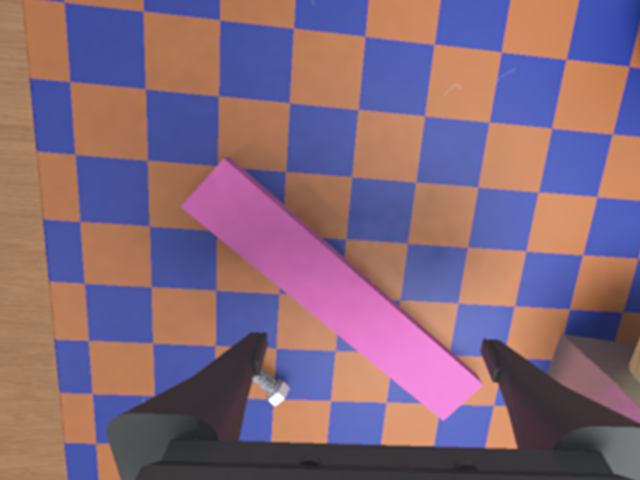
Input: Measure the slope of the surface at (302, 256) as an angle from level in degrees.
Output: 0 deg
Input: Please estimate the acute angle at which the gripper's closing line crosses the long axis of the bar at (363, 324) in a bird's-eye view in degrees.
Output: 42 deg
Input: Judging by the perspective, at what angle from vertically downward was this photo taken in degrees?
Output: 18 deg
